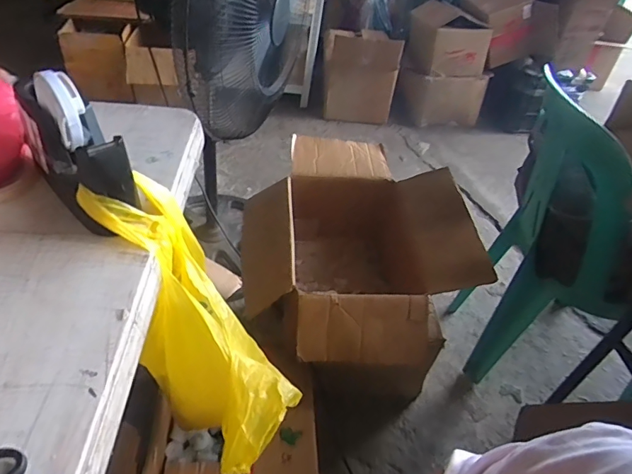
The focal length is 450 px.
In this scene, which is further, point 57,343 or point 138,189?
point 138,189

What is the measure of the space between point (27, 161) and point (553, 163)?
34.16 inches

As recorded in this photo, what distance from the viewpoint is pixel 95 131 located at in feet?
1.614

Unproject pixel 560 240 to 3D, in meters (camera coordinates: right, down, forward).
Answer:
(0.464, 0.006, 0.854)

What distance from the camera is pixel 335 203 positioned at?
110.8 centimetres

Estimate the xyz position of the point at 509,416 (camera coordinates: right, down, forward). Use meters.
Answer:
(0.507, 0.469, 1.174)

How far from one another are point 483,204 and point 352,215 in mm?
957

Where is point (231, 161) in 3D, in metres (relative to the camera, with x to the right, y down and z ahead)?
(-0.357, -0.319, 1.904)

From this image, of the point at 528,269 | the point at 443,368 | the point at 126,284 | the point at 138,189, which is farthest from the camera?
the point at 443,368

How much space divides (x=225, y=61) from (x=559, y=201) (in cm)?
79.1

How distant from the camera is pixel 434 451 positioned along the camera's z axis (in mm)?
1077

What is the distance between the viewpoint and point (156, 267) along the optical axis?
0.477 meters

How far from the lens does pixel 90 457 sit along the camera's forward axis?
0.331 meters

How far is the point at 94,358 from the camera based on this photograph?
1.241 feet

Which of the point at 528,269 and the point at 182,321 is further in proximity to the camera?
the point at 528,269

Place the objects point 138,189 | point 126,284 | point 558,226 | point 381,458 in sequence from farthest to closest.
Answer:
point 381,458 → point 558,226 → point 138,189 → point 126,284

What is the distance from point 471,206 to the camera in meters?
1.843

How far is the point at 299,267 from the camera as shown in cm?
110.1

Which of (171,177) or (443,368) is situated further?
(443,368)

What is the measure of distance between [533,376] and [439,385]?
282 mm

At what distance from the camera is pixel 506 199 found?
5.820ft

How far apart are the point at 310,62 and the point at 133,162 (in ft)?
6.268

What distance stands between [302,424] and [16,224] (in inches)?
24.54
